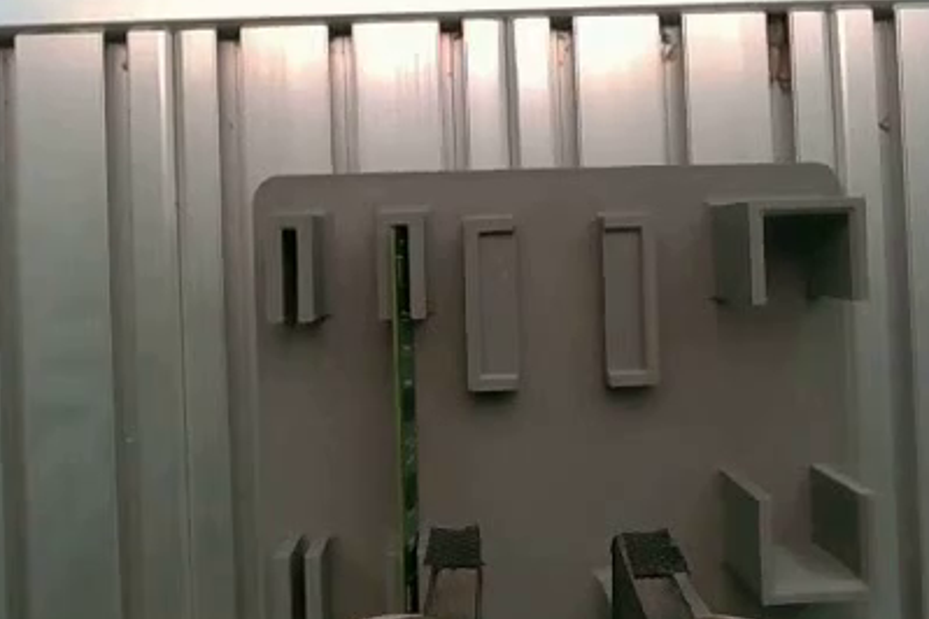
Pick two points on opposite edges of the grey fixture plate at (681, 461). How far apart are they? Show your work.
Physical size ≈ 20.4 cm
Edges: (260, 466), (844, 460)
Size in the image = √((844 - 260)² + (466 - 460)²) = 584 px
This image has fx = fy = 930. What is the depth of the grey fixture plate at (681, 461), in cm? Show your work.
Distance = focal length × physical size / size in the image = 930 × 20.4 / 584 = 32.5 cm
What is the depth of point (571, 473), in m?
0.320
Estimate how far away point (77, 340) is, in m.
0.323
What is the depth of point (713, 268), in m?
0.325
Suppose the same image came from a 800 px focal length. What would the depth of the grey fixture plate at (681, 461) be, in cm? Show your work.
Distance = focal length × physical size / size in the image = 800 × 20.4 / 584 = 27.9 cm
